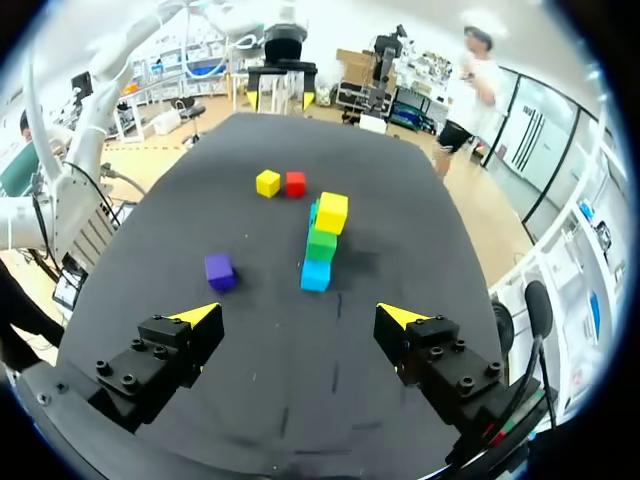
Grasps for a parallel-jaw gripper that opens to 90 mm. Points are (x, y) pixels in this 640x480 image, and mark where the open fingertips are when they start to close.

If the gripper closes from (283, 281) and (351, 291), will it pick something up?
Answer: No

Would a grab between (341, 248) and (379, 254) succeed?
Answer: No

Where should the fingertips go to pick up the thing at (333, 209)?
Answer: [[308, 226], [346, 232]]

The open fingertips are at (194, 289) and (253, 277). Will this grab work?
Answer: Yes

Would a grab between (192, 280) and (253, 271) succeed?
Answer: Yes

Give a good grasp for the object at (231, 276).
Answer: [[202, 280], [242, 271]]

